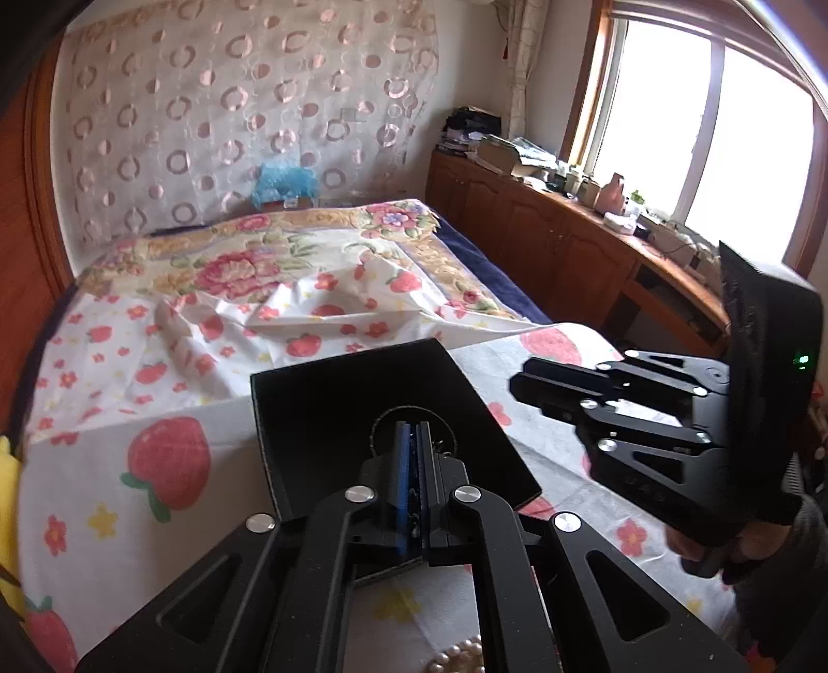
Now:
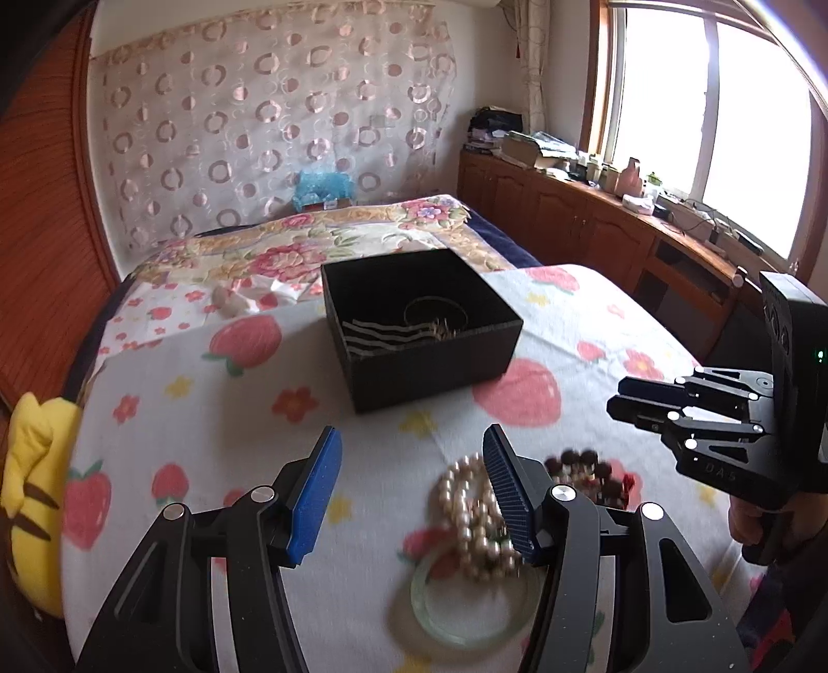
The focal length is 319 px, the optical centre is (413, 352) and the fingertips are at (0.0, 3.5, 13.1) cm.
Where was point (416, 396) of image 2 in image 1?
[393, 572]
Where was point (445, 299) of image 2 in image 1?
[424, 409]
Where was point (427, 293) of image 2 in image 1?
[402, 403]
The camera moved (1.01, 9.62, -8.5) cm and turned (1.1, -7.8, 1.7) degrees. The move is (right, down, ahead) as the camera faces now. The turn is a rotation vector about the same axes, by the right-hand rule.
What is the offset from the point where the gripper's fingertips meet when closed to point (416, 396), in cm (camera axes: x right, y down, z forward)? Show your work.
Same point in image 1: (393, 572)
Lens distortion: too large to triangulate
Depth ≈ 22.9 cm
Right of the camera = (x − centre x) × depth / focal length = (416 − 413) × 22.9 / 319 = 0.2 cm
Down from the camera = (y − centre y) × depth / focal length = (396 − 352) × 22.9 / 319 = 3.2 cm
Offset = (right, down, depth) − fingertips = (0.2, 3.2, 22.9) − (0.0, 3.5, 13.1) = (0.2, -0.3, 9.8) cm
Between the fingers? no
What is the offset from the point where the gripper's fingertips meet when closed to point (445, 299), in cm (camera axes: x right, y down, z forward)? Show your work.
Same point in image 1: (424, 409)
Lens distortion: small
With the camera's turn undone = (424, 409) rotated by (-1.1, 7.8, -1.7) degrees = (470, 415)
Shift in y = 415 − 299 = 116 px
Pixels from centre = 415 − 352 = 63 px
Depth = (focal length × move down − pixels from centre × move ahead) / shift = (319 × 9.62 − 63 × (-8.5)) / 116 = (3068.78 − (-535.5)) / 116 = 3604.28 / 116 = 31.1 cm
Right of the camera = (x − centre x) × depth / focal length = (445 − 413) × 31.1 / 319 = 3.1 cm
Down from the camera = (y − centre y) × depth / focal length = (299 − 352) × 31.1 / 319 = -5.2 cm
Offset = (right, down, depth) − fingertips = (3.1, -5.2, 31.1) − (0.0, 3.5, 13.1) = (3.1, -8.7, 18.0) cm
Between the fingers? no
